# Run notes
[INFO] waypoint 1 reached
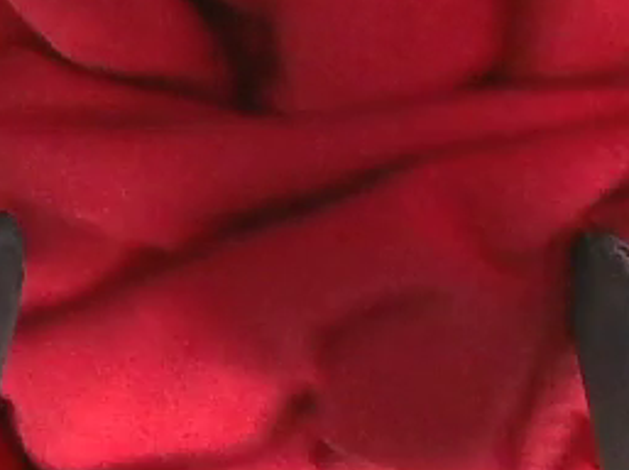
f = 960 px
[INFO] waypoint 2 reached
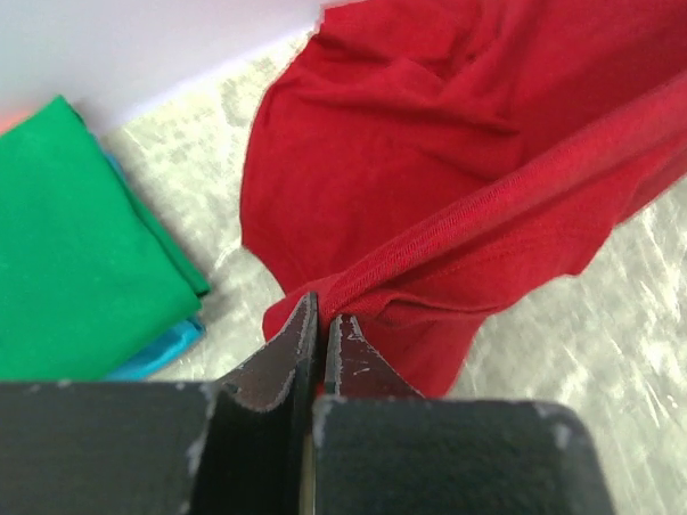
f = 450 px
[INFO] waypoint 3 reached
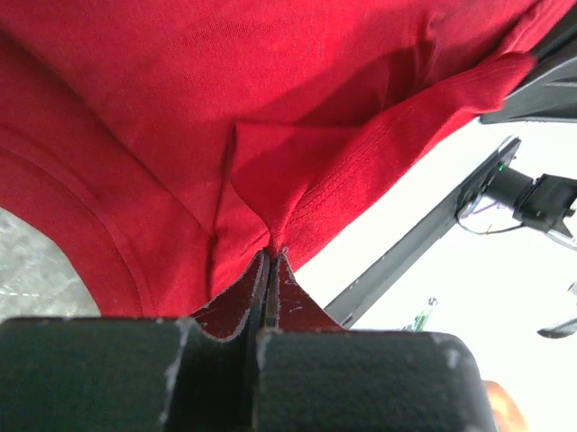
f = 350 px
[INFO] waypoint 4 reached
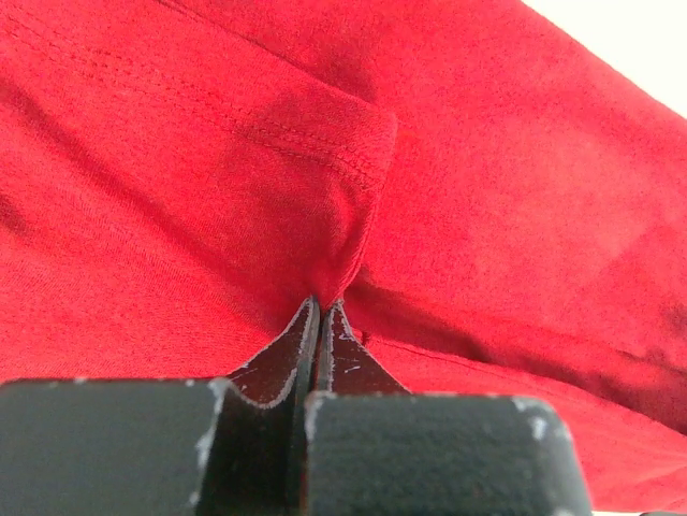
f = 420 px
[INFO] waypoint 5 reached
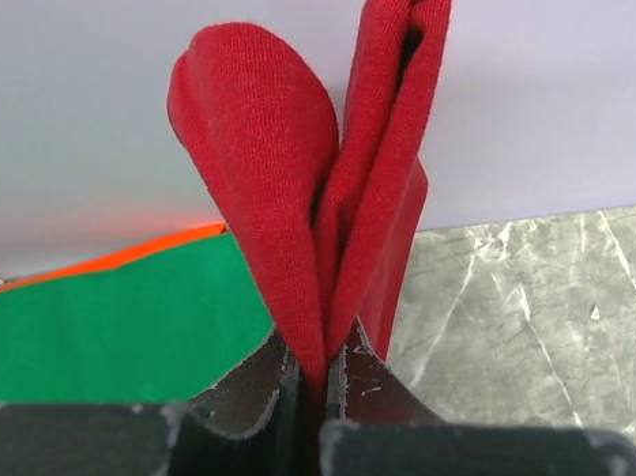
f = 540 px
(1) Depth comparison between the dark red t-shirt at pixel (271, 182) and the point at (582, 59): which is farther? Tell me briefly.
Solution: The point at (582, 59), I'd say.
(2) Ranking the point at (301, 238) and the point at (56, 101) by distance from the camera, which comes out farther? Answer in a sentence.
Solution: The more distant is the point at (56, 101).
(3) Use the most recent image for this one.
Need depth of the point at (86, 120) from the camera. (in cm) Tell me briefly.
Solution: Approximately 27.7 centimetres.
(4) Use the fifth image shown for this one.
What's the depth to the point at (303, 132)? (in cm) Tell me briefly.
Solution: About 11.6 centimetres from the camera.
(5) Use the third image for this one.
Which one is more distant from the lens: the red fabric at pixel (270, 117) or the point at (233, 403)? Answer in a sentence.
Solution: The red fabric at pixel (270, 117) sits farther back.
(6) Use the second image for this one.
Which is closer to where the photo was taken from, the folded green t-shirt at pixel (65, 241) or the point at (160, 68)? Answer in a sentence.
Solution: The folded green t-shirt at pixel (65, 241) sits closer.
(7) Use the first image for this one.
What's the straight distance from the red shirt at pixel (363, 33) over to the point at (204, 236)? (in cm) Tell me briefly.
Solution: Approximately 3.9 centimetres.
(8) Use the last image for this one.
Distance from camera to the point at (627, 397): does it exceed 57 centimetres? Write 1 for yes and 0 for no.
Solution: 0
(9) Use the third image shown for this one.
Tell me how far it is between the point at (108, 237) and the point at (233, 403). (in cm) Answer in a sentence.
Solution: It's about 11.9 centimetres.
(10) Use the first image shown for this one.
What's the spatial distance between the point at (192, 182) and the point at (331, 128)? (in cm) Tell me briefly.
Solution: Close to 2.2 centimetres.
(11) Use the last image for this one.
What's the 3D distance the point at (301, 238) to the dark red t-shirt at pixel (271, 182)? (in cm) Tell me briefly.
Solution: Around 1.3 centimetres, point to point.
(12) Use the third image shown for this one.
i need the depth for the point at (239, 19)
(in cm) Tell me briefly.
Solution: About 14.2 centimetres.
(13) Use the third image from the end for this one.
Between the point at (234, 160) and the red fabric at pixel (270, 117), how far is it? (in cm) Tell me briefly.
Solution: Just about 3.1 centimetres.
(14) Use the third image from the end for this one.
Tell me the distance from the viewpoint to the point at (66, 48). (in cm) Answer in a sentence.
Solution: The point at (66, 48) sits about 10.6 centimetres away.
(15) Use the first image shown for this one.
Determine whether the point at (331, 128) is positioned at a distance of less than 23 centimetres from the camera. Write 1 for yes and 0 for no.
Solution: 1
